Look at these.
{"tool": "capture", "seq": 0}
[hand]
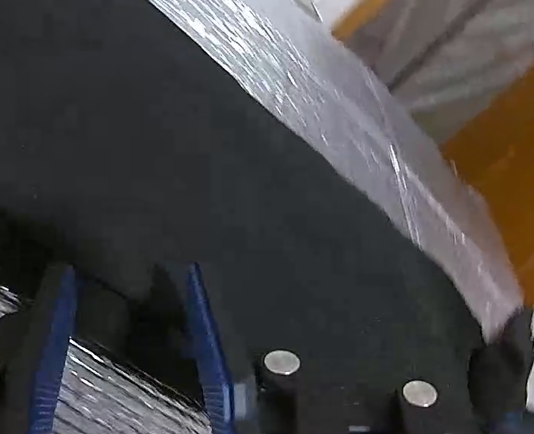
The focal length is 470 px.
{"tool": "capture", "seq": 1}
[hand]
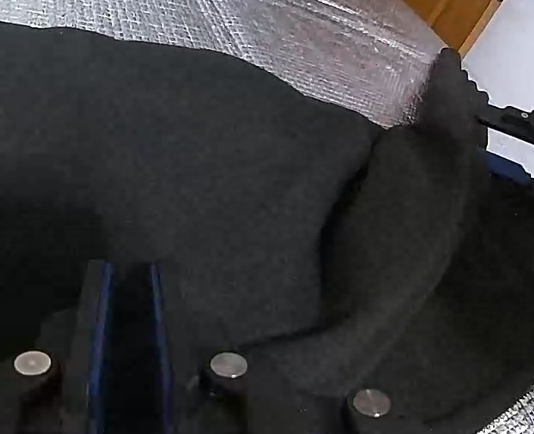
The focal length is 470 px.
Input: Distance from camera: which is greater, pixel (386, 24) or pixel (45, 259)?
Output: Pixel (386, 24)
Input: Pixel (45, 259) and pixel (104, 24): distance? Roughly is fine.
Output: Approx. 15 centimetres
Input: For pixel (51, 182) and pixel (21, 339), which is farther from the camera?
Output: Pixel (51, 182)
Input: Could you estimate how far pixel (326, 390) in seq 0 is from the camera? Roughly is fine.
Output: Approx. 8 centimetres
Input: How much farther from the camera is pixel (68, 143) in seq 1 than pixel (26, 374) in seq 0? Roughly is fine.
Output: 6 centimetres
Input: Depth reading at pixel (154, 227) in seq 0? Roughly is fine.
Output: Approx. 15 centimetres
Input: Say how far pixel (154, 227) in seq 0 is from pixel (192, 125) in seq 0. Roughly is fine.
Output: Approx. 6 centimetres
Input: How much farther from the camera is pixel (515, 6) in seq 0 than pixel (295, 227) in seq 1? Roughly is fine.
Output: 148 centimetres
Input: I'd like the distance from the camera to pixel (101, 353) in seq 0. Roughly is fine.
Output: Approx. 13 centimetres
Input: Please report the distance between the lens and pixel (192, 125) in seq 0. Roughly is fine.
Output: Approx. 20 centimetres
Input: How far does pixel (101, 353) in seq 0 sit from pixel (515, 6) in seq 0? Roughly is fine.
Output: Approx. 211 centimetres
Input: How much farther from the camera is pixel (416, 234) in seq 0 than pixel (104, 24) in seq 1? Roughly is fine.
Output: 22 centimetres
